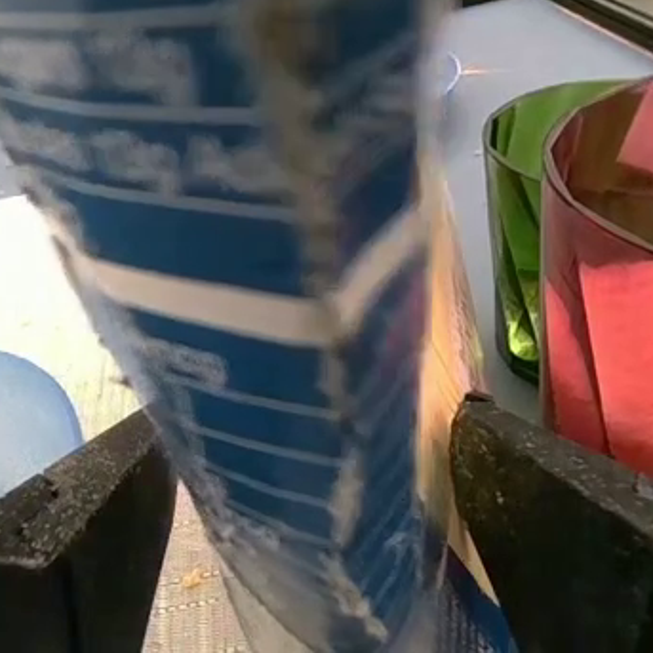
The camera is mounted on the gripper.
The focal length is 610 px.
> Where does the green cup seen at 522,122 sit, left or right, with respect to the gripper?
right
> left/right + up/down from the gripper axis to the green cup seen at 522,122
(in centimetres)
right by 9.9; up by 4.1
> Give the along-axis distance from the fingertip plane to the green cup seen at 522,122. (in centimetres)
16.2
